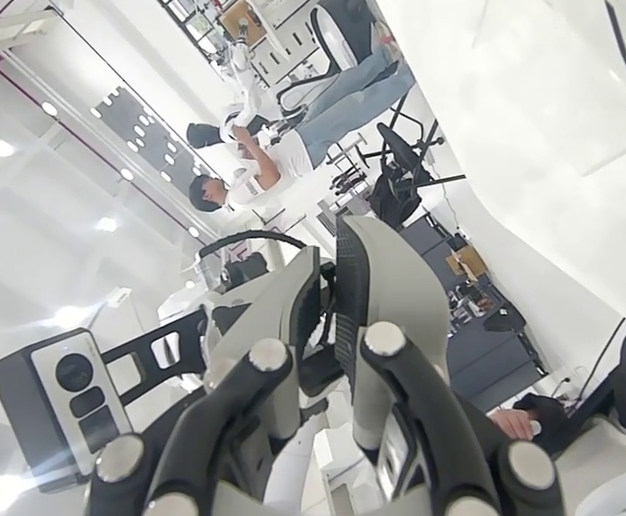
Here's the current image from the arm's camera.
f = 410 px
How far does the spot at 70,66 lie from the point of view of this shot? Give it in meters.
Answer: 5.735 meters
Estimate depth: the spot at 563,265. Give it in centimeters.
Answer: 42.0 centimeters
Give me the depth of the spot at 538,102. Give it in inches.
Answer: 10.2 inches
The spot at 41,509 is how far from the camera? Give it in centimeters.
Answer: 351.6 centimeters
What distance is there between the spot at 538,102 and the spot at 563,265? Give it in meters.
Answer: 0.229 meters
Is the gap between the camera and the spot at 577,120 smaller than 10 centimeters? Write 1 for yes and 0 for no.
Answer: 0
